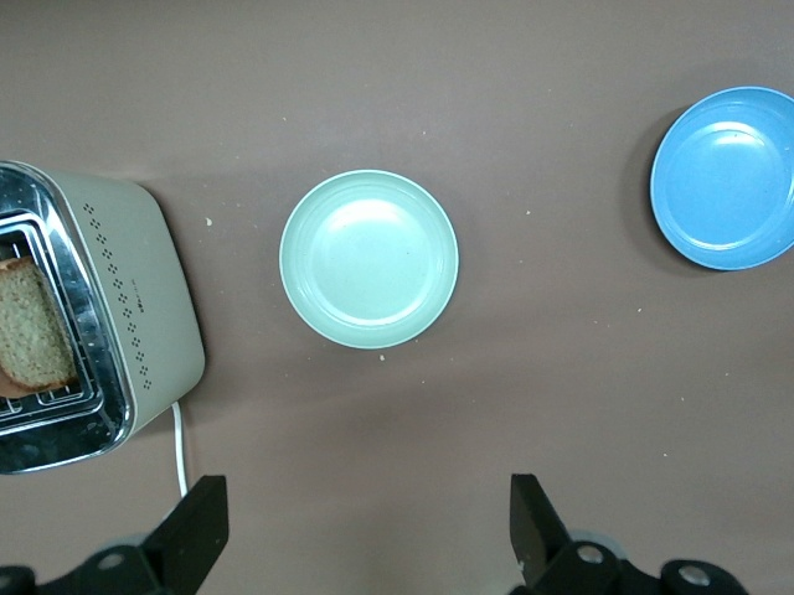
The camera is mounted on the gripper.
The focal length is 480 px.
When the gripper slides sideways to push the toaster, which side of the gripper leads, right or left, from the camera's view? Left
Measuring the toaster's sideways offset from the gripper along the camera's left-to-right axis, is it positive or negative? Negative
